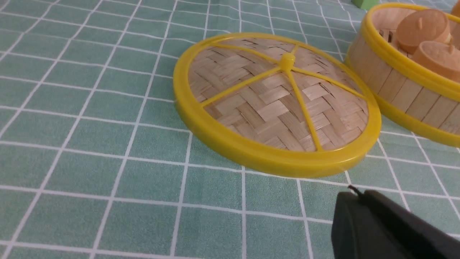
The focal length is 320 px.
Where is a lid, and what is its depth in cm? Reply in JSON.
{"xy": [277, 106], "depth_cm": 29.4}
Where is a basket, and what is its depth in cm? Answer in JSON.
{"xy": [417, 95], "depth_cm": 33.7}
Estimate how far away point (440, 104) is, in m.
0.329
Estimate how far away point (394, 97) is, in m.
0.353
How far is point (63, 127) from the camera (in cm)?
26.4
